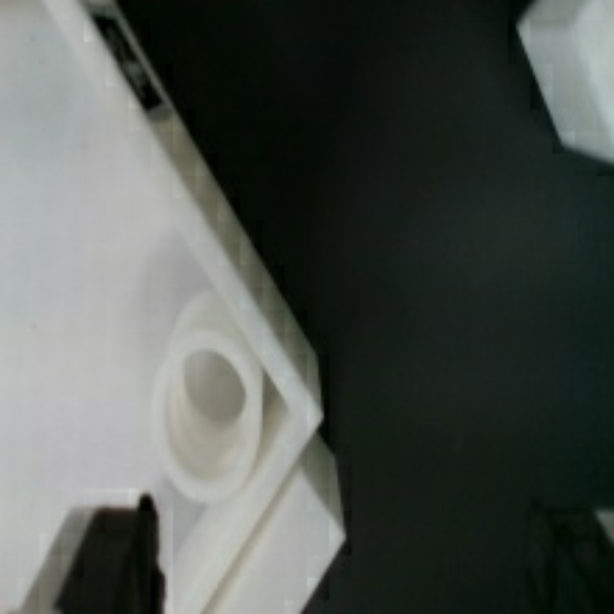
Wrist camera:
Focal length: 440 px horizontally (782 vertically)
[request] What's the camera's distance to point (143, 221) in mm? A rough figure will do.
[reply] 155 millimeters
[request] How far is point (386, 433) from where the picture was taken in mm? A rough figure will do.
[reply] 175 millimeters
[request] Looking at this photo, what's the depth of point (12, 450) in mm? A rough figure will do.
[reply] 167 millimeters
[request] How far apart, point to point, are point (12, 450) and point (386, 433) in mm? A rough figure will do.
[reply] 142 millimeters
[request] Estimate, in the real 3D scene, the distance from point (29, 392) to point (442, 110). I need it in mm. A rough figure will do.
[reply] 160 millimeters
[request] If you measured straight from point (319, 132) to point (143, 221) with a ruler, what would you get in mm? A rough figure will do.
[reply] 64 millimeters
[request] Report the depth value at point (29, 392). I need it in mm. A rough figure will do.
[reply] 163 millimeters
